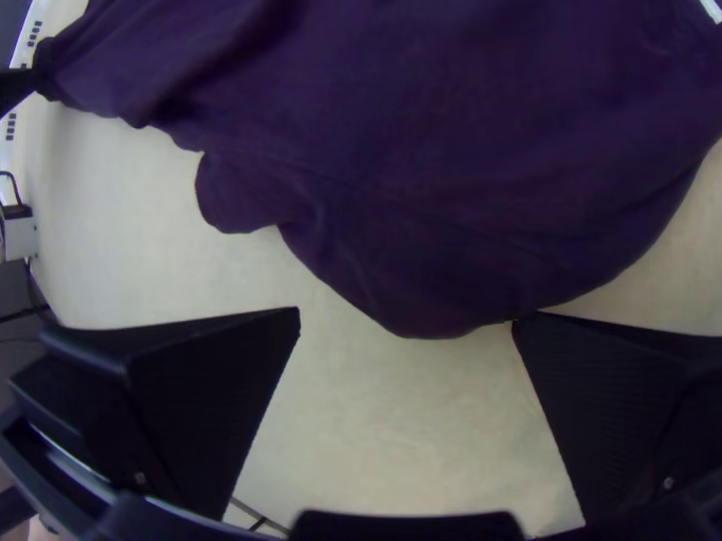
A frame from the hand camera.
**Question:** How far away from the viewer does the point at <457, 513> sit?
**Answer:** 6.4in, roughly.

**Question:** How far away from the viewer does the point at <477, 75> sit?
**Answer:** 3.8in, roughly.

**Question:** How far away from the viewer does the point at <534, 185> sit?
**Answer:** 3.7in, roughly.

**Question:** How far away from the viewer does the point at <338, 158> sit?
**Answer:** 4.5in, roughly.

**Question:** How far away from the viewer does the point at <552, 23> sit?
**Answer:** 3.3in, roughly.

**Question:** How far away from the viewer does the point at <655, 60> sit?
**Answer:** 2.9in, roughly.

